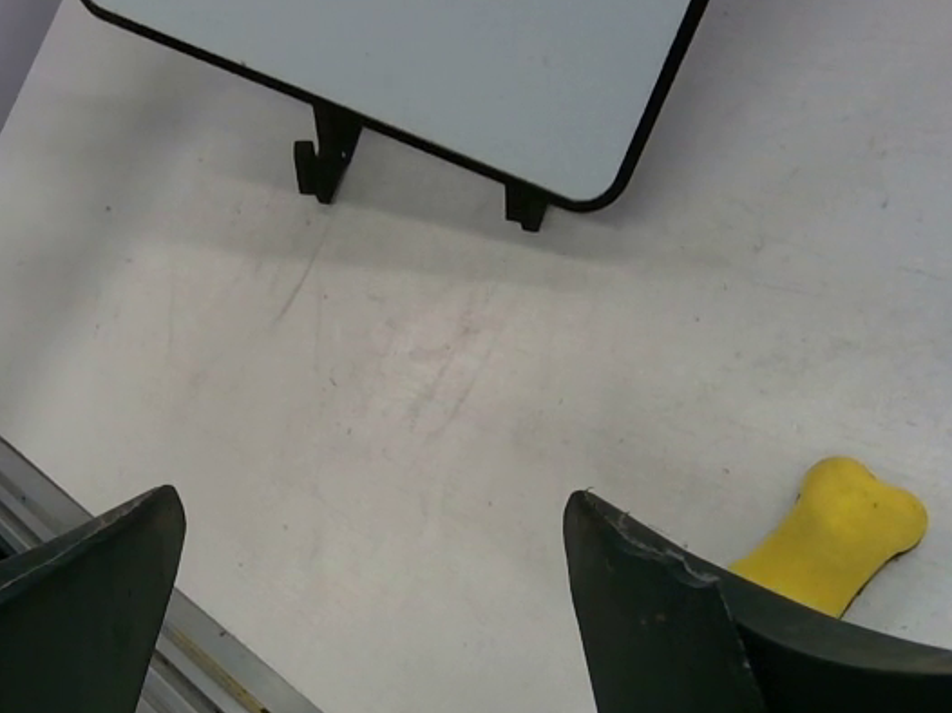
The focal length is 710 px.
Input: How far forward of the tool tip is the yellow bone-shaped sponge at <828, 532>, along the tool axis?
A: 4.7 centimetres B: 9.7 centimetres C: 2.3 centimetres
Output: A
Input: How far across, left or right, is the yellow bone-shaped sponge at <828, 532> from the jaws?
A: right by 15.7 centimetres B: left by 15.7 centimetres
Output: A
